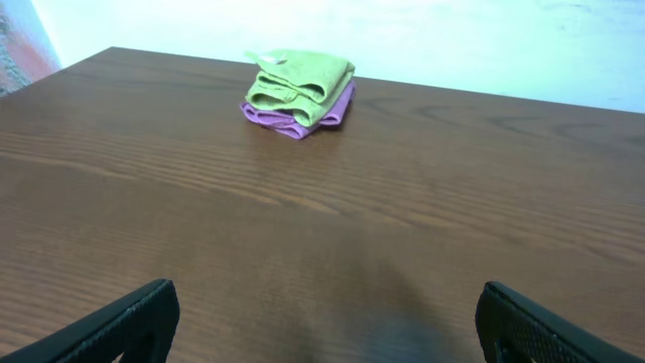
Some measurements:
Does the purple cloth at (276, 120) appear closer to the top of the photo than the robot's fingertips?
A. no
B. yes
B
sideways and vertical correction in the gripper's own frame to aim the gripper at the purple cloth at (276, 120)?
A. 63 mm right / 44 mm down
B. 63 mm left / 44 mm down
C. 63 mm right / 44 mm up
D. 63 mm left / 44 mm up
B
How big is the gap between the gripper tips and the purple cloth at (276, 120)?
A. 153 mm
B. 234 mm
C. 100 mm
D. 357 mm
D
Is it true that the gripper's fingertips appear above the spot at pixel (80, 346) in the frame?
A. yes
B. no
A
